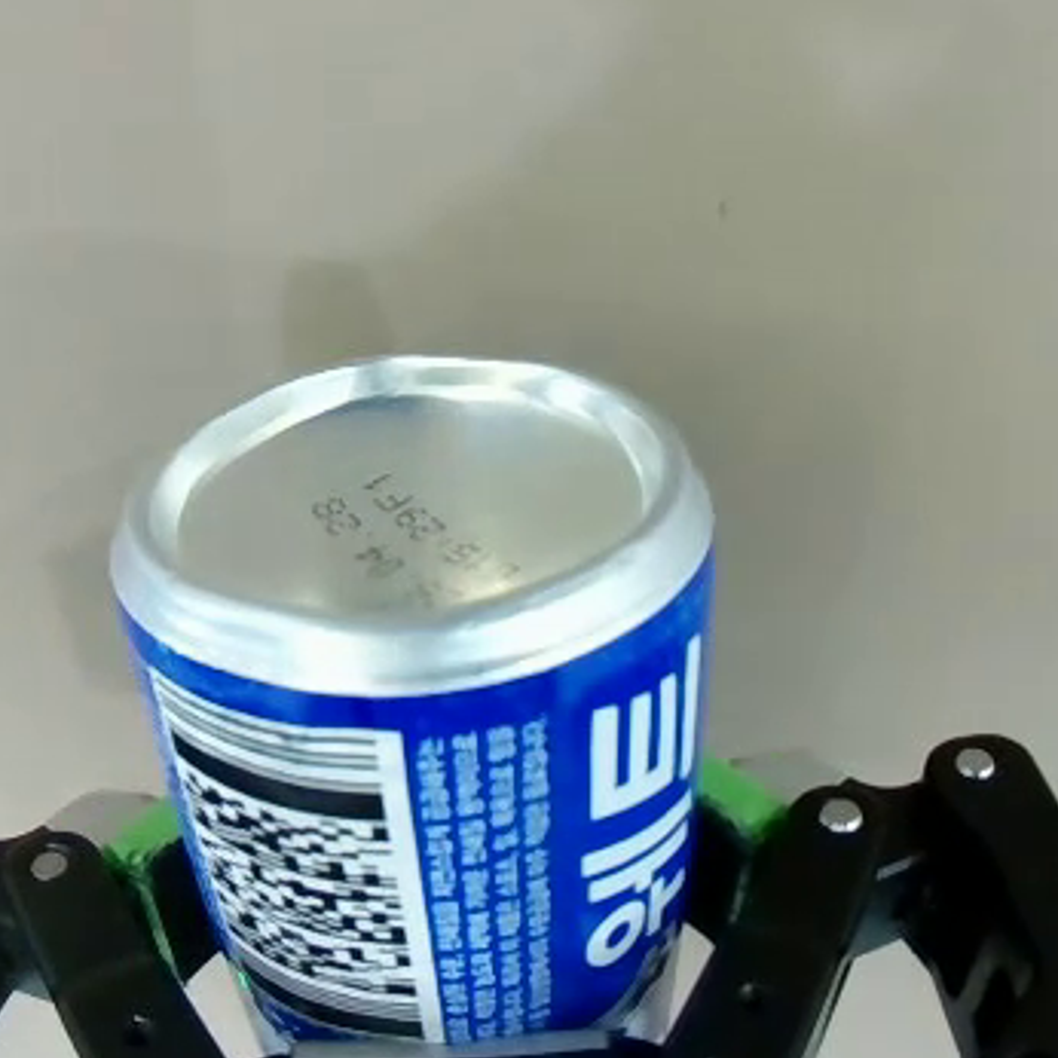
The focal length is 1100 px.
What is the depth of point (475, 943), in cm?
8.9
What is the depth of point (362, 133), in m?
0.13
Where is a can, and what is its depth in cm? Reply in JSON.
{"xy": [414, 579], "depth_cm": 8.5}
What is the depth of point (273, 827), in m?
0.09
